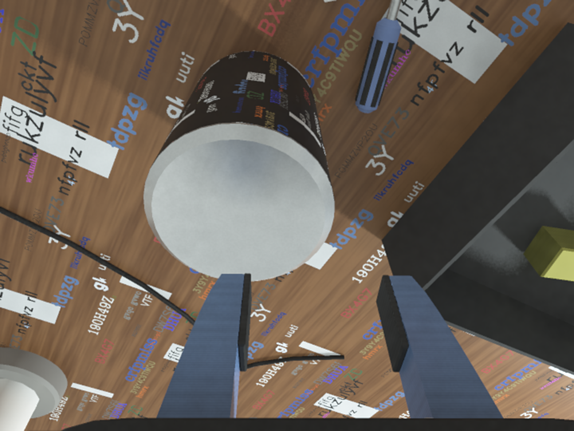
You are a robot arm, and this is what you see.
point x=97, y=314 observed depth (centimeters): 34.6
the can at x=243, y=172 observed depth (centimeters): 14.3
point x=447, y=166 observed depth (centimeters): 26.4
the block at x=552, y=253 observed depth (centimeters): 27.7
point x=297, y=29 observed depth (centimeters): 21.7
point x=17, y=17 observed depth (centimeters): 21.3
